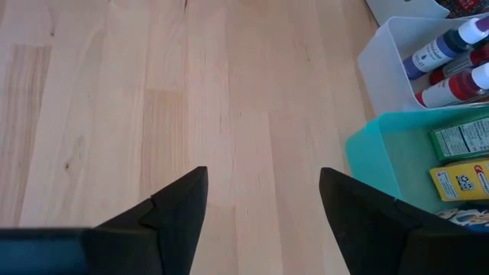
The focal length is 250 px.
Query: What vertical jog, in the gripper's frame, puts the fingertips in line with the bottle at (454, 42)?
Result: 5.7 centimeters up.
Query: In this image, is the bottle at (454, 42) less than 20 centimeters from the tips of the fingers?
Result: No.
